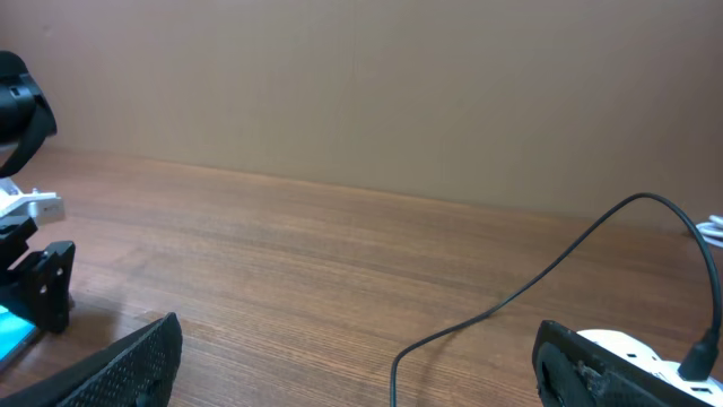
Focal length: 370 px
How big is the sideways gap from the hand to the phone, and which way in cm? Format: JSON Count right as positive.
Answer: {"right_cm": -29.9}
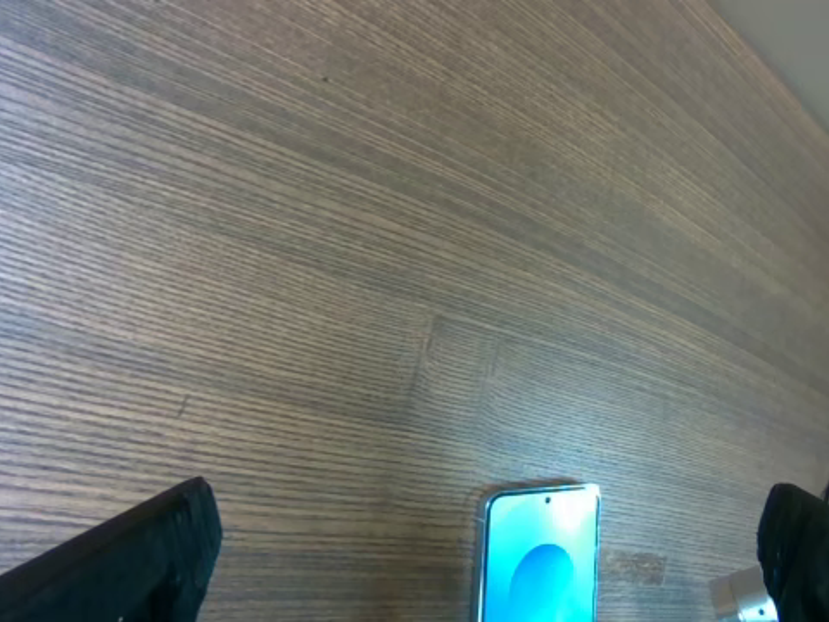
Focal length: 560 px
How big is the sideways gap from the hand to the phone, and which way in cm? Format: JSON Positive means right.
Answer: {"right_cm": 1.9}
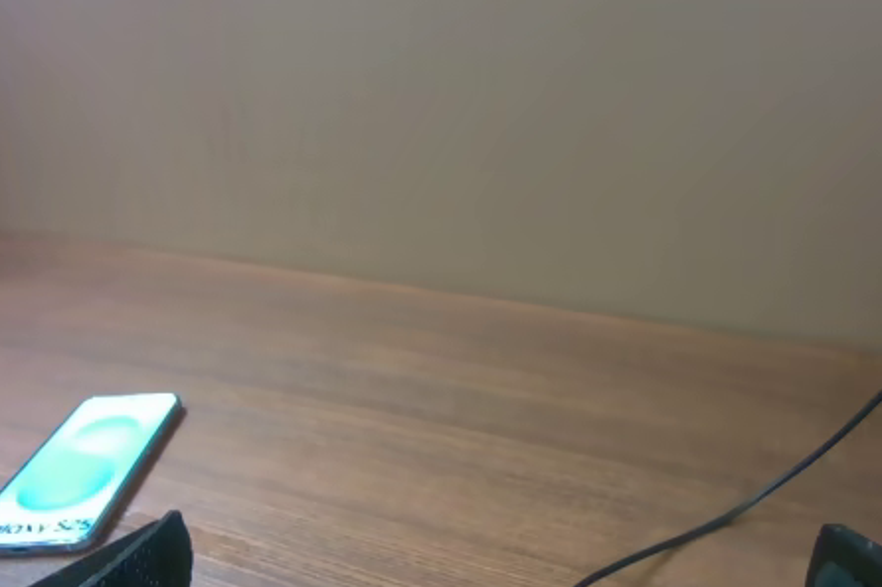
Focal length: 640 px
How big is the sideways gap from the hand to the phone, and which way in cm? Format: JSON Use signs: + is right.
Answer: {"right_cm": -25.1}
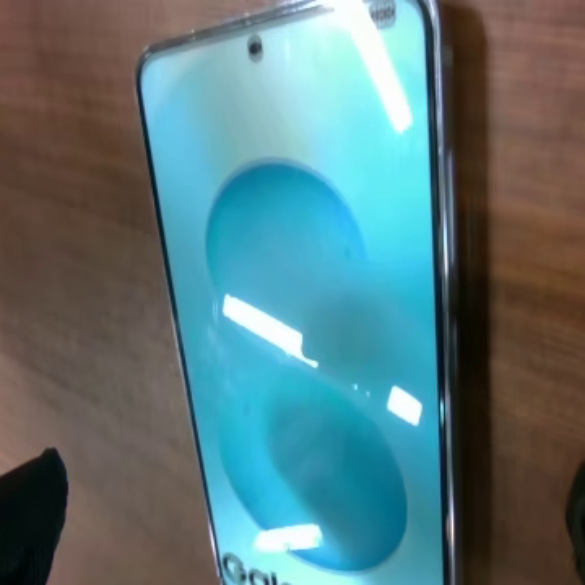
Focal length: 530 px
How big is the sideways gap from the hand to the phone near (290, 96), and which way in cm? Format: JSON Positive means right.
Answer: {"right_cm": -0.5}
